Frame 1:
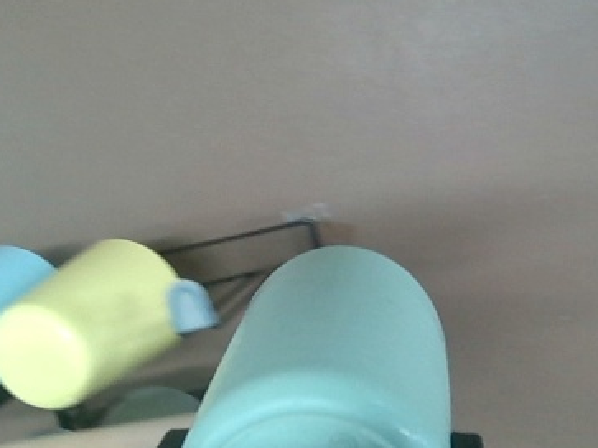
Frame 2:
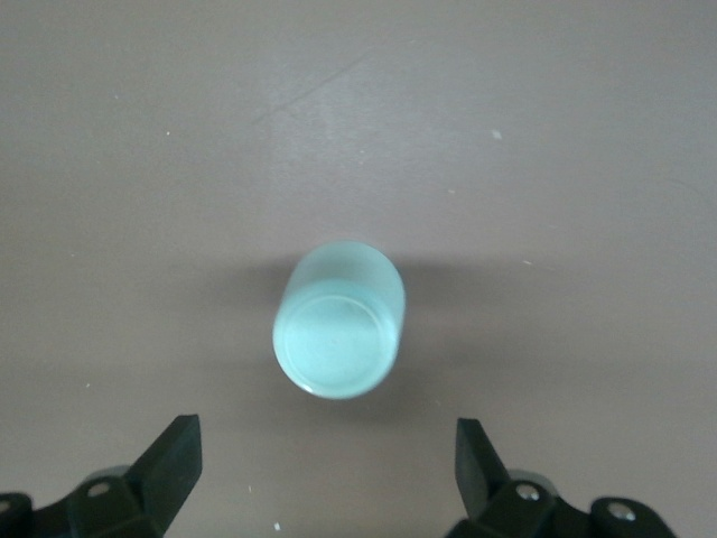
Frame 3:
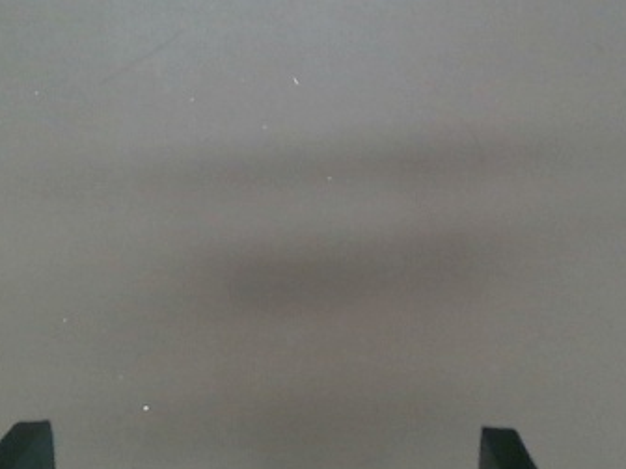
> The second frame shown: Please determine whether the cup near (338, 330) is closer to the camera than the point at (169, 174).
Yes.
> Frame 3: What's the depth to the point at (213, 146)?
55.9 cm from the camera.
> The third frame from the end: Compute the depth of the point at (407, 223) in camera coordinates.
I'd estimate 44.3 cm.
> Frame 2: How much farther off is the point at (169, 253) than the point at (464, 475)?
By about 13.9 cm.
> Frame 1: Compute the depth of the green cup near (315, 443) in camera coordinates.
Somewhere near 12.2 cm.
